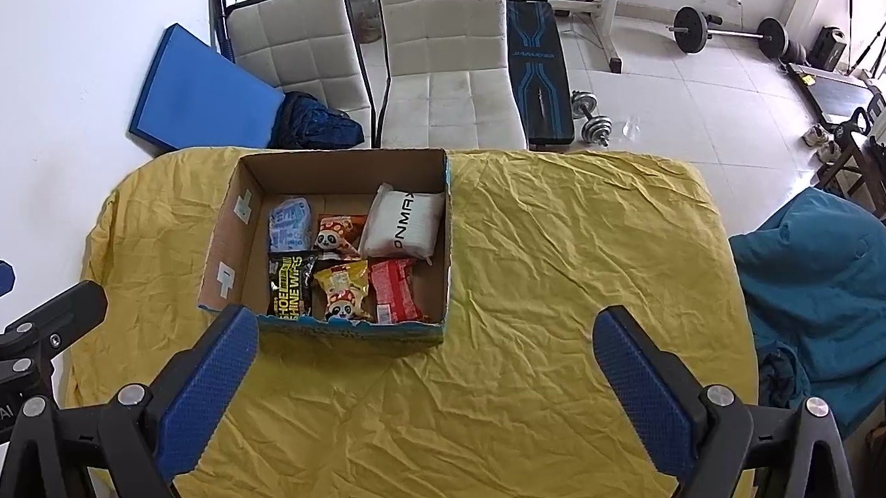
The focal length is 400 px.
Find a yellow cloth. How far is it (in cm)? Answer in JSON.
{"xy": [558, 272], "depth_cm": 57.8}
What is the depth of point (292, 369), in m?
0.53
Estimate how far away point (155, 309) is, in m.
0.58
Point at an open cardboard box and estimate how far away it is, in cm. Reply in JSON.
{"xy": [223, 232], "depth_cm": 56.0}
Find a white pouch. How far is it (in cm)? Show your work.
Pixel: (404, 229)
Opposite edges: (397, 257), (407, 193)
Apparent span = √((407 - 397)² + (257 - 193)²) = 65 px
Physical span ≈ 9.7 cm
Distance = focal length × physical span / apparent span = 400 × 9.7 / 65 = 59.7 cm
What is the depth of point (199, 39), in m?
0.87
